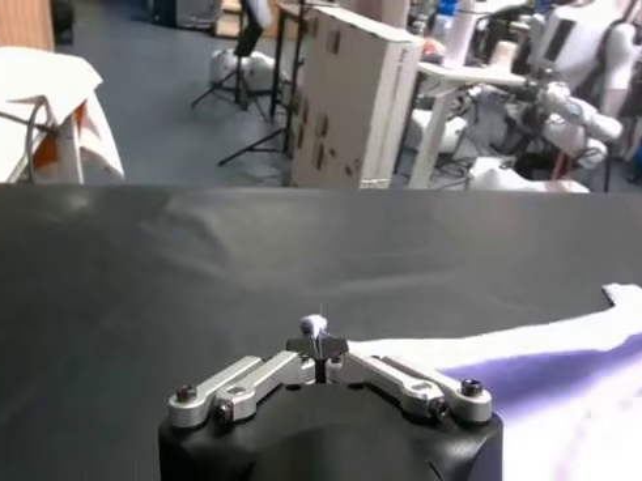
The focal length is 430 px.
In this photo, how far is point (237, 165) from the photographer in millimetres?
2425

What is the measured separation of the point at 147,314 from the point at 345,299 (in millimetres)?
167

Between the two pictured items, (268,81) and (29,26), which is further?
(268,81)

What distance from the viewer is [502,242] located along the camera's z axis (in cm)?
51.5

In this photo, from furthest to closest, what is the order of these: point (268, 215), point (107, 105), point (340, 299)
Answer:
point (107, 105) > point (268, 215) > point (340, 299)

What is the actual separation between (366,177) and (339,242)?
0.969m

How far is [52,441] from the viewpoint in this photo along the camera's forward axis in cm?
23.8

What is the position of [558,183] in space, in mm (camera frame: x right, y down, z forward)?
(1135, -272, 2107)

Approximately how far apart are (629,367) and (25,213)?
550 millimetres

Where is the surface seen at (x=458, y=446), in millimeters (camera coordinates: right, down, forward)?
(46, 69, 145)

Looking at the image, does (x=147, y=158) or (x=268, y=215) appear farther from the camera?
(x=147, y=158)

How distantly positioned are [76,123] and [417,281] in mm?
887

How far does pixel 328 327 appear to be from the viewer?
0.352 meters

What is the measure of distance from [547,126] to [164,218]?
6.858 feet

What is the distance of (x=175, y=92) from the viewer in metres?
3.328

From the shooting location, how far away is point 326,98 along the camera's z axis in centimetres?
160.7

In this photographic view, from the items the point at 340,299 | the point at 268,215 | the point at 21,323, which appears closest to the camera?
the point at 21,323

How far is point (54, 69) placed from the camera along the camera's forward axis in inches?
31.26

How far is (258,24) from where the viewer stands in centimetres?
328.3

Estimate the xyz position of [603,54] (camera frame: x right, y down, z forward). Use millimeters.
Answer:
(1149, -759, 1802)

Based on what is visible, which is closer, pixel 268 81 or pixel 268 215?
pixel 268 215

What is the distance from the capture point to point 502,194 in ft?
2.074

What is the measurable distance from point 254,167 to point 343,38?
1.128m
